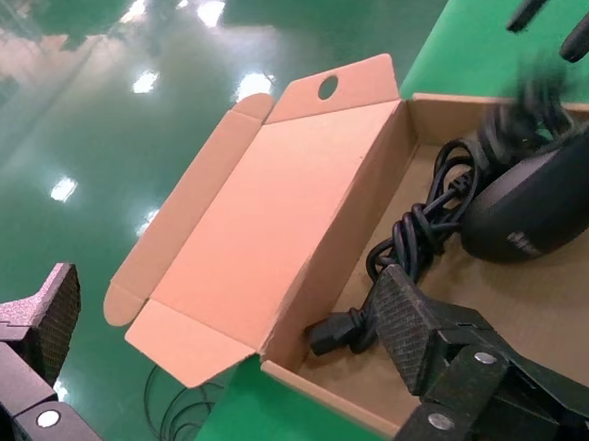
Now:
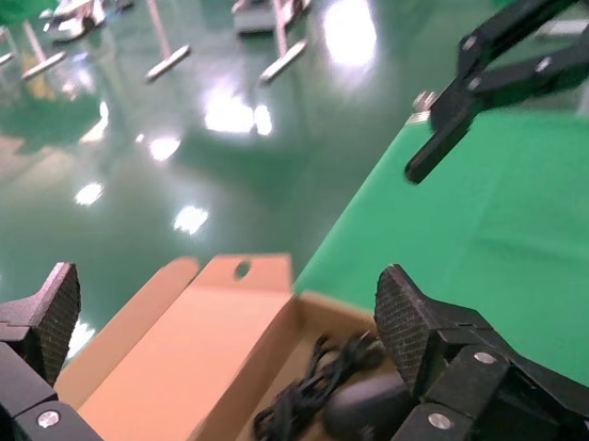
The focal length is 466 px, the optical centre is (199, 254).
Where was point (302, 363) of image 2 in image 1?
[422, 185]
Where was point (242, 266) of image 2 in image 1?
[329, 81]
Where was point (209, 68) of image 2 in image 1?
out of view
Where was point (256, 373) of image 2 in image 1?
[365, 202]
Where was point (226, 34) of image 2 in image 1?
out of view
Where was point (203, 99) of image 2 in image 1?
out of view
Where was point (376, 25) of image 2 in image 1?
out of view
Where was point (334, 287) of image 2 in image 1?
[453, 85]
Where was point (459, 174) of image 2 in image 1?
out of view
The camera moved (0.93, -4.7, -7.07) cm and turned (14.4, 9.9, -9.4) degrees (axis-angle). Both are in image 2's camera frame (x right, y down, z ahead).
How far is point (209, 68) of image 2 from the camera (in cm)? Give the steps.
Match in image 1: out of view, so can't triangulate
Estimated depth ~ 313.7 cm
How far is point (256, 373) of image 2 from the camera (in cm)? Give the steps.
Match in image 1: (365, 202)
Lens distortion: small
Without the rotation = (365, 202) rotated by (-14.4, -9.9, 9.4) degrees = (276, 340)
Shift in y = 340 - 373 = -33 px
Pixels from centre = 340 - 254 = 86 px
Depth = (focal length * move down - pixels from centre * move ahead) / shift = (466 * (-4.7) - 86 * (-7.07)) / (-33) = (-2190.2 - (-608.02)) / (-33) = -1582.18 / (-33) = 47.9 cm
